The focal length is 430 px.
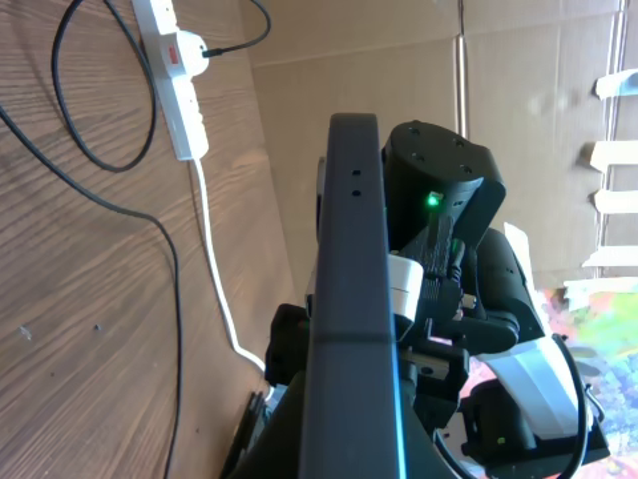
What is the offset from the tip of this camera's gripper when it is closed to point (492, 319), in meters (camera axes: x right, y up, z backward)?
(0.108, -0.017, -0.175)

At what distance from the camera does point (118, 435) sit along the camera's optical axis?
403 mm

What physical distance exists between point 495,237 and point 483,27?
2.332ft

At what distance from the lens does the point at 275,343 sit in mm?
217

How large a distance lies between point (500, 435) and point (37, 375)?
415 millimetres

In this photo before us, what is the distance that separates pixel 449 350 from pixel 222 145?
597 mm

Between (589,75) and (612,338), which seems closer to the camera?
(589,75)

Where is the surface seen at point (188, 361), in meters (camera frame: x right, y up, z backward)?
(-0.163, -0.152, -0.543)

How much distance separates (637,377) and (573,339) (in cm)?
21.2

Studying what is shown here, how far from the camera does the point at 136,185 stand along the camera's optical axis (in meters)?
0.47

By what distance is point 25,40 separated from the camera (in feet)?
1.12

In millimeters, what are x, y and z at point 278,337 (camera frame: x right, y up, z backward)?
(-20, -49, -218)

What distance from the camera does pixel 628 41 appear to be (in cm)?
82.8

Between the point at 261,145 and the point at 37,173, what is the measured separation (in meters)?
0.63

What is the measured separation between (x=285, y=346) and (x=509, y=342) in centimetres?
15.7

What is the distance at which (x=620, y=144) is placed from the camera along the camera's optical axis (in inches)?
35.29

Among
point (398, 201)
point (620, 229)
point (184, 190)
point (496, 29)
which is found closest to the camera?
point (398, 201)

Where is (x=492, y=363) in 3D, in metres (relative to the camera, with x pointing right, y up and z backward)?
(0.138, -0.099, -0.338)

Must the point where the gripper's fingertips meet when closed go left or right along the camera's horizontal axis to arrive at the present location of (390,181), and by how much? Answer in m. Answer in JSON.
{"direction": "right", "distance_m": 0.037}

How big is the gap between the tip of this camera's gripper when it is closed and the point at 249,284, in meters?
0.71

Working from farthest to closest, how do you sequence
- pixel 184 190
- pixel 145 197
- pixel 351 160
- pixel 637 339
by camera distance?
pixel 637 339 → pixel 184 190 → pixel 145 197 → pixel 351 160

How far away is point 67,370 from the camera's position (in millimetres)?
350

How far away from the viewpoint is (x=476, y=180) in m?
0.23

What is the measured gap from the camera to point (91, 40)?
0.42m

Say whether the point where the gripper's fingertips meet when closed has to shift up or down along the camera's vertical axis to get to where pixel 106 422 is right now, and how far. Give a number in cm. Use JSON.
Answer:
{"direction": "down", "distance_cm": 13.0}

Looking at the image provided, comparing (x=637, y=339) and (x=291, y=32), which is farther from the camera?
(x=637, y=339)
